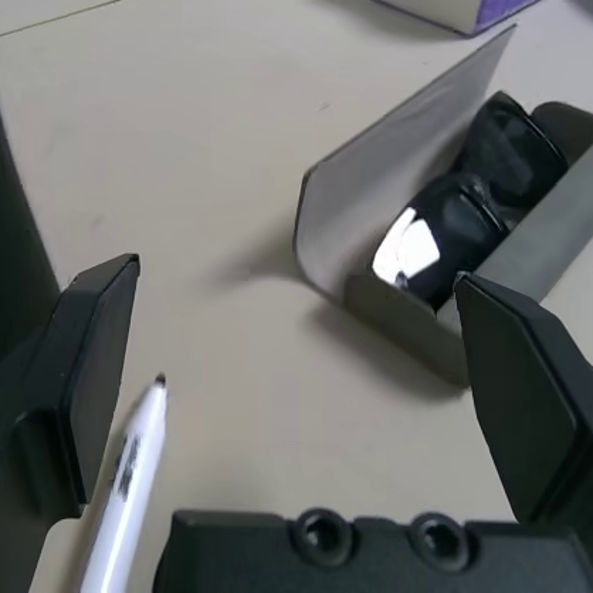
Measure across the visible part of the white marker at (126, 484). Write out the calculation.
Physical size ≈ 1.2 cm
Edges: (113, 481), (150, 491)
Apparent size = sqrt((150 - 113)^2 + (491 - 481)^2) = 38 px
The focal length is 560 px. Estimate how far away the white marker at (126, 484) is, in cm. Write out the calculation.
Depth = focal length * physical size / apparent size = 560 * 1.2 / 38 = 17.7 cm
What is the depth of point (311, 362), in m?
0.21
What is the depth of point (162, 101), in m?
0.35
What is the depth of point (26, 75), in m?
0.37
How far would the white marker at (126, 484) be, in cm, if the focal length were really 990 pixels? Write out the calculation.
Depth = focal length * physical size / apparent size = 990 * 1.2 / 38 = 31.3 cm
